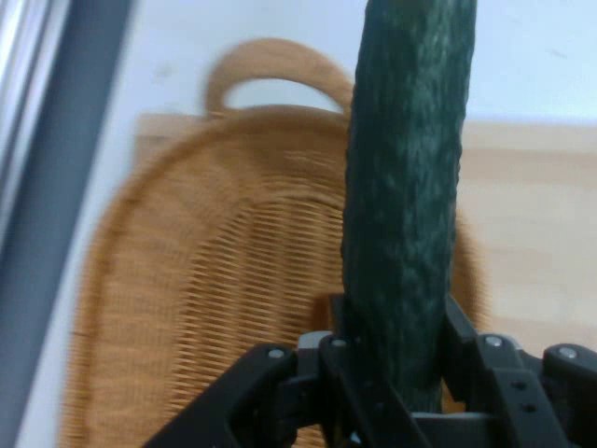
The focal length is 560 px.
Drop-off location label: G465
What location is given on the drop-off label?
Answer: G465
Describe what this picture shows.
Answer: A black gripper holds a dark green cucumber above a brown woven basket with a curved handle.
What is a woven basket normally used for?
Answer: Holding or carrying things
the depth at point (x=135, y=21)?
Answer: approx. 19.0 inches
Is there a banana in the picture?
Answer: No, there is no banana in the picture.
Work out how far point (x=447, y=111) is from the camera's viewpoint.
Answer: approx. 5.7 inches
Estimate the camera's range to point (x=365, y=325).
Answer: approx. 6.0 inches
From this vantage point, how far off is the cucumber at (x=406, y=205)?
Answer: approx. 5.7 inches
